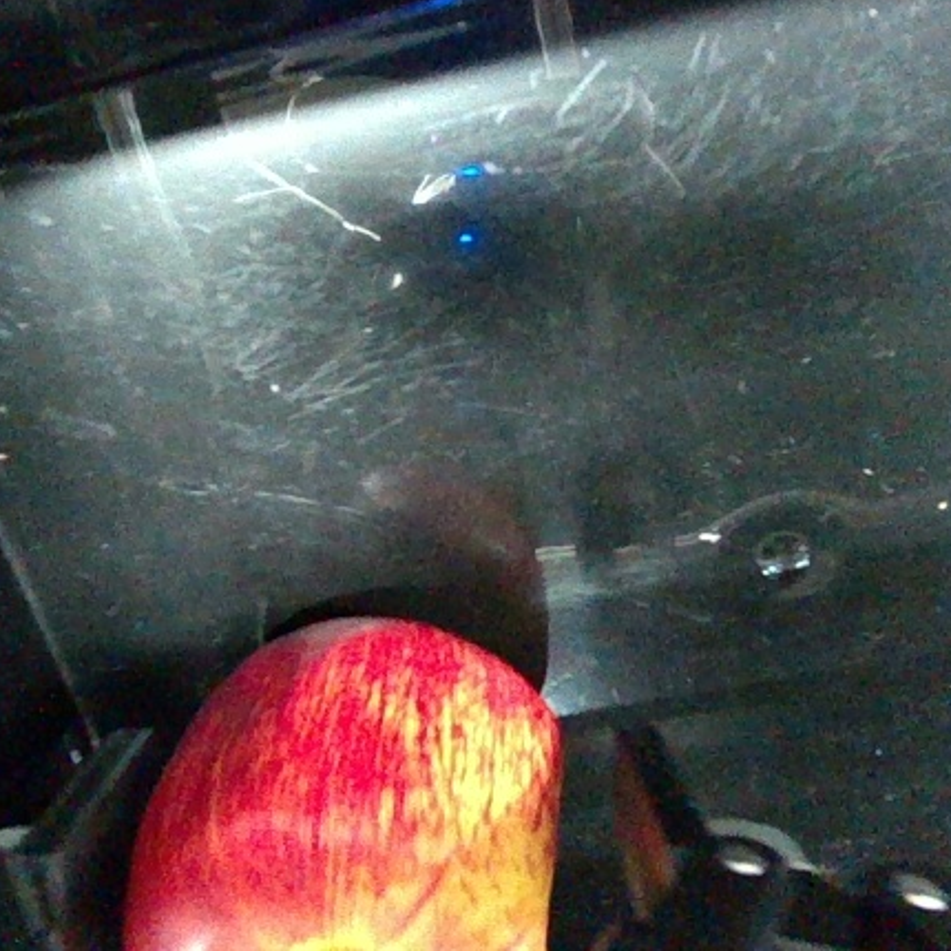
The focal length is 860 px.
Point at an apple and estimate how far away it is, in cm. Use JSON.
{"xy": [359, 808], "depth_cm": 12.2}
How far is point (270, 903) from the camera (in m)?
0.116
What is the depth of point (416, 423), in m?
0.157
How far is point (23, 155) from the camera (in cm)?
14.3
